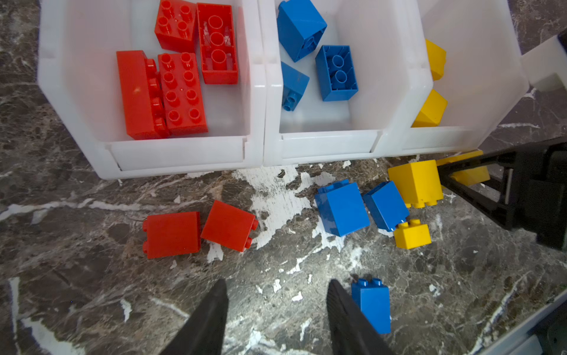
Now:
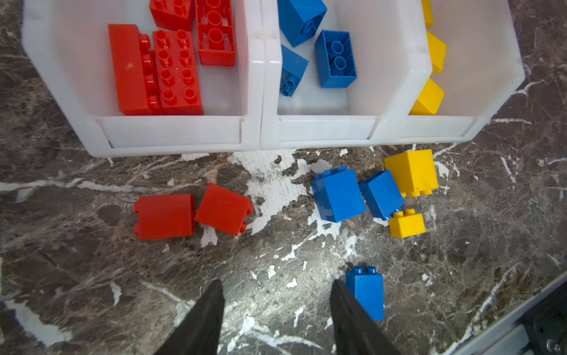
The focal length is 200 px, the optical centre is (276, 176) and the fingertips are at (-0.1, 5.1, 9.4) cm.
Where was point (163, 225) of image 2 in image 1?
[170, 242]
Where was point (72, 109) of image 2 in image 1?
[82, 136]
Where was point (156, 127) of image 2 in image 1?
[163, 150]
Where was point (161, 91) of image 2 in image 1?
[166, 113]
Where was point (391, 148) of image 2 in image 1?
[395, 158]
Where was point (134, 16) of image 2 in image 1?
[141, 41]
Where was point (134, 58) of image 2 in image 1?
[140, 82]
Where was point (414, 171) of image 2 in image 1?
[417, 182]
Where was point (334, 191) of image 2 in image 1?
[337, 206]
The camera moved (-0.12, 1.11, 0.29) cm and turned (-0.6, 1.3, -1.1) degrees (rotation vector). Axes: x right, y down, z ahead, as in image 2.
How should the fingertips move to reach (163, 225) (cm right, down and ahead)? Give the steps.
In image 1: (170, 242)
Lens distortion: small
Without the rotation = (170, 242) rotated by (0.6, -1.3, 1.1) degrees = (163, 238)
Shift in y = 238 - 225 = 13 px
Pixels from centre = 238 - 176 = 62 px
Depth = (focal length * move down - pixels from centre * move ahead) / shift = (200 * 1.11 - 62 * 0.29) / 13 = (222 - 17.98) / 13 = 204.02 / 13 = 15.7 cm
Right of the camera ≈ -8.9 cm
Down from the camera ≈ 3.5 cm
From the fingertips = (right, down, depth) - fingertips = (-8.9, 3.5, 15.7) - (-0.1, 5.1, 9.4) = (-8.8, -1.6, 6.3) cm
Between the fingers? no
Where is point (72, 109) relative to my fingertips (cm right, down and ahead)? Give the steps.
In image 1: (82, 136)
Lens distortion: small
Without the rotation = (82, 136) rotated by (0.6, -1.3, 1.1) degrees = (73, 129)
Shift in y = 129 - 109 = 20 px
Pixels from centre = 129 - 176 = -47 px
Depth = (focal length * move down - pixels from centre * move ahead) / shift = (200 * 1.11 - (-47) * 0.29) / 20 = (222 - (-13.63)) / 20 = 235.63 / 20 = 11.8 cm
Right of the camera ≈ -12.1 cm
Down from the camera ≈ -3.8 cm
From the fingertips = (right, down, depth) - fingertips = (-12.1, -3.8, 11.8) - (-0.1, 5.1, 9.4) = (-12.0, -8.9, 2.4) cm
Between the fingers? no
